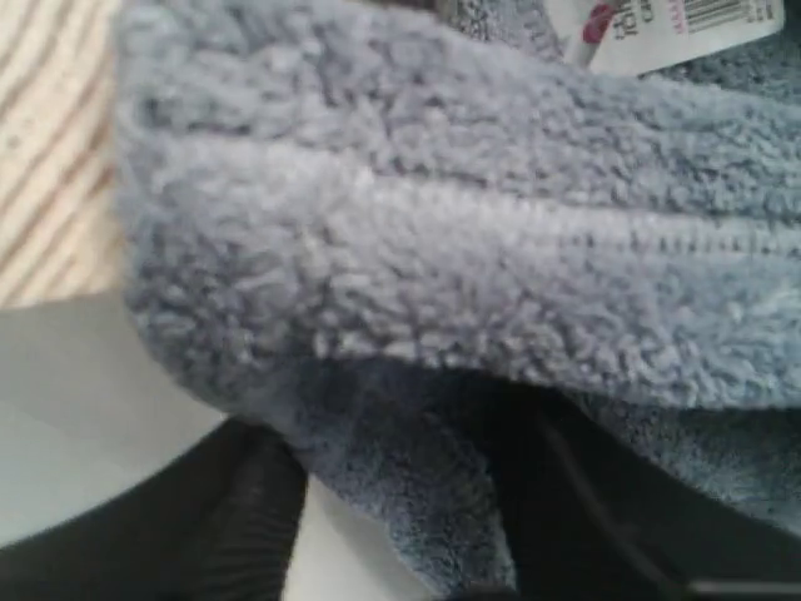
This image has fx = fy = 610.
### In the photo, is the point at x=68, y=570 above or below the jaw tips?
below

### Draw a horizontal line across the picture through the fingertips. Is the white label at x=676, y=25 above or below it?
above

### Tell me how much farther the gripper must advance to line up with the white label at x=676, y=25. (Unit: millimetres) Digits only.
38

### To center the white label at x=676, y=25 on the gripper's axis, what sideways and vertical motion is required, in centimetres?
right 5.6, up 7.4

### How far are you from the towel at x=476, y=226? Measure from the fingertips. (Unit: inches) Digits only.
2.5

